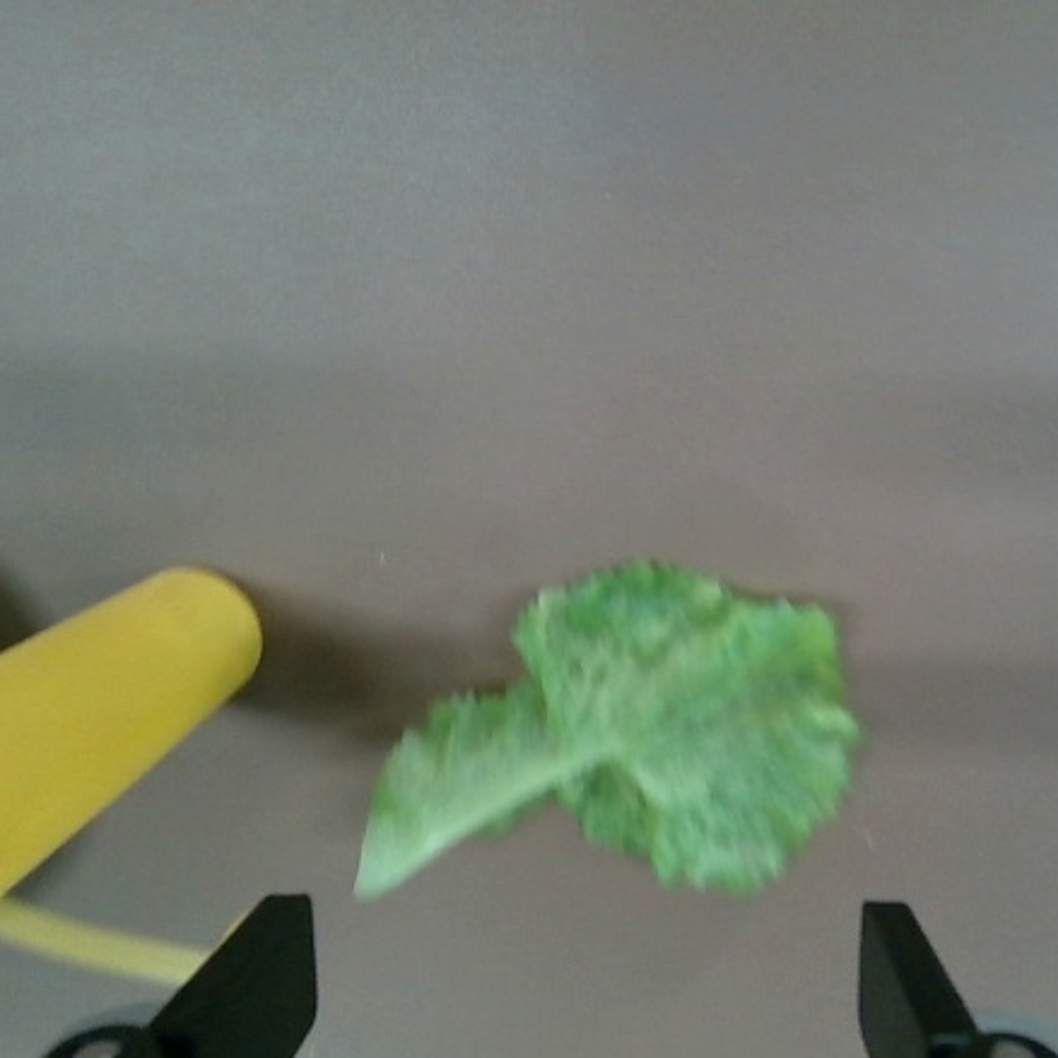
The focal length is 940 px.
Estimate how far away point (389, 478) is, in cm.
30.2
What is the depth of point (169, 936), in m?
0.366
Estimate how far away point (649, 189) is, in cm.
27.0
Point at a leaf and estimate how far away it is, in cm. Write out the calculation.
Location: (647, 736)
Endpoints: (408, 731), (859, 725)
Size in pixels = √((859 − 408)² + (731 − 725)²) = 451 px
True size ≈ 15.0 cm
Distance = focal length × true size / size in pixels = 940 × 15.0 / 451 = 31.3 cm
